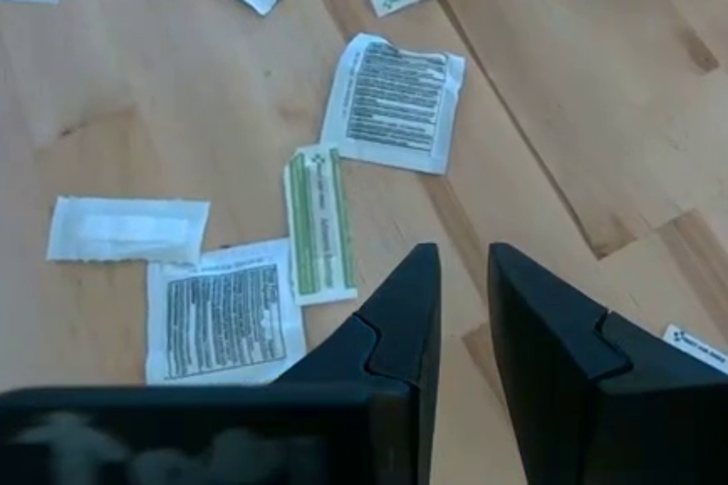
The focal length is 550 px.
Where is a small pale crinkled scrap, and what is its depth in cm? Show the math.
Location: (103, 230)
Edges: (51, 228), (204, 232)
Span in the image = sqrt((204 - 51)^2 + (232 - 228)^2) = 153 px
Actual span ≈ 6.0 cm
Depth = focal length * actual span / span in the image = 550 * 6.0 / 153 = 21.6 cm
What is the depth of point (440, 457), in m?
0.182
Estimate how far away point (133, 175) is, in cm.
21.4
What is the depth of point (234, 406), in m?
0.035
